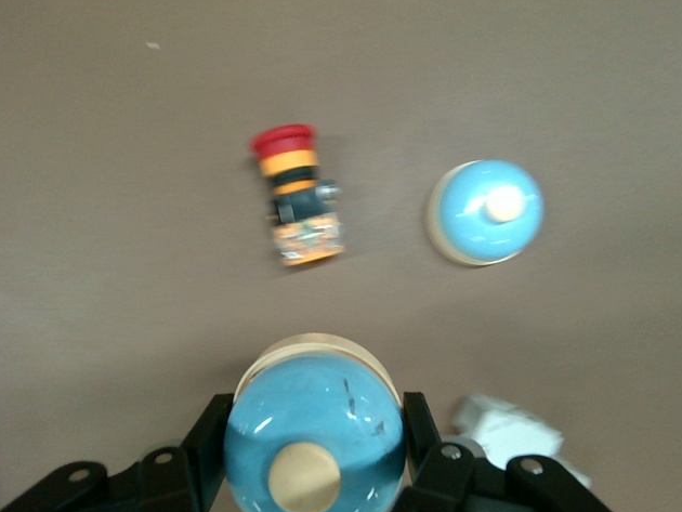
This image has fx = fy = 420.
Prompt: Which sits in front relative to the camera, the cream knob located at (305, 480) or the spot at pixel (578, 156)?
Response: the cream knob located at (305, 480)

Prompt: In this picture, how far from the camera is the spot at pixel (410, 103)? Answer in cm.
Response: 26.9 centimetres

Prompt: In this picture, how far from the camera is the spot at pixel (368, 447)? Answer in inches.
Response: 4.8 inches

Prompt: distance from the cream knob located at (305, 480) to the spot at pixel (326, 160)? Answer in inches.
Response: 7.7 inches

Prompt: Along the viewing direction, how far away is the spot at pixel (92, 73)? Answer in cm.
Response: 26.6 centimetres

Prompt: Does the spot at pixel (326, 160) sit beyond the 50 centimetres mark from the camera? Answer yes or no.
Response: no

